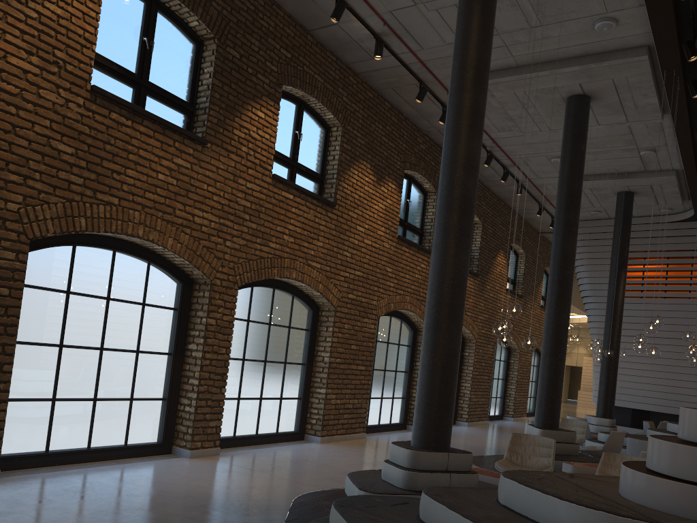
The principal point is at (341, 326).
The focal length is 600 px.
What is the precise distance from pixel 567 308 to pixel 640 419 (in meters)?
9.46

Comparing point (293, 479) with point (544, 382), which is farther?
point (544, 382)

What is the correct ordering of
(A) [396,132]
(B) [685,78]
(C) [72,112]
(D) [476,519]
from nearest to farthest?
(D) [476,519] → (C) [72,112] → (B) [685,78] → (A) [396,132]

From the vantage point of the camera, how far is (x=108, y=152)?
6211mm

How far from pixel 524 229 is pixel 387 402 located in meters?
8.64

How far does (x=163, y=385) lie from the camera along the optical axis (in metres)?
7.49

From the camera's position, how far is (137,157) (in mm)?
6489

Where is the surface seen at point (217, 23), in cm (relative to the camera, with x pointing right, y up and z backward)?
(-151, 369, -731)

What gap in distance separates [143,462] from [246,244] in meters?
3.07

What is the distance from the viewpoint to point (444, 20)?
8142mm

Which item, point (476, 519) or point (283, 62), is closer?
point (476, 519)

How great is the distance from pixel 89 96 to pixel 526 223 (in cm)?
1486

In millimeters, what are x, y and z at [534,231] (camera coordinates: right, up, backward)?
(6162, 3038, -19149)

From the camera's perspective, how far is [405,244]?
466 inches

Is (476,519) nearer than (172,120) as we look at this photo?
Yes

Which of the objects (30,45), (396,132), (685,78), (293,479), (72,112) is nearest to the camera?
(30,45)

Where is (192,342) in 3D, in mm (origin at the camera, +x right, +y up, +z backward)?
(-1896, -200, -7624)

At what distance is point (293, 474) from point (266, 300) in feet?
9.43

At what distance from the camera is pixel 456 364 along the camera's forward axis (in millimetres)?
5683

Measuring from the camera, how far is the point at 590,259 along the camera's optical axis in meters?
17.4

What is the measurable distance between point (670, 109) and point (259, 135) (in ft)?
21.5

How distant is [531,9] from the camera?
7.67 meters

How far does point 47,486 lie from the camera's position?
5.48 m
